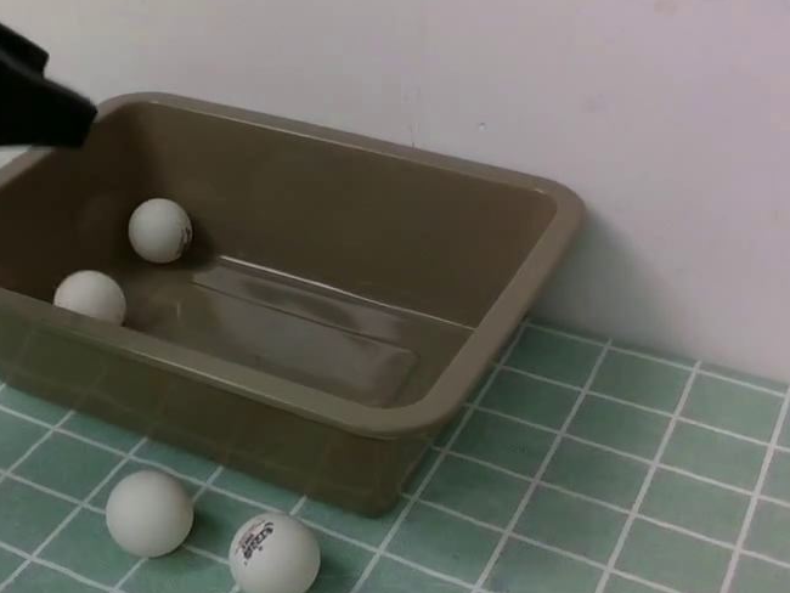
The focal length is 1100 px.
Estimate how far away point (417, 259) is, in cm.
64.5
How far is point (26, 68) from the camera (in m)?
0.472
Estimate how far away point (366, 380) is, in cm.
61.4
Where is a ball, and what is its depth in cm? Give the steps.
Pixel: (275, 551)
Edge pixels: (230, 558), (320, 558)
Size in pixels = 320 - 230 = 90 px
Real size ~ 4.0 cm
Distance from the camera = focal length * real size / size in pixels = 1100 * 4.0 / 90 = 48.9 cm
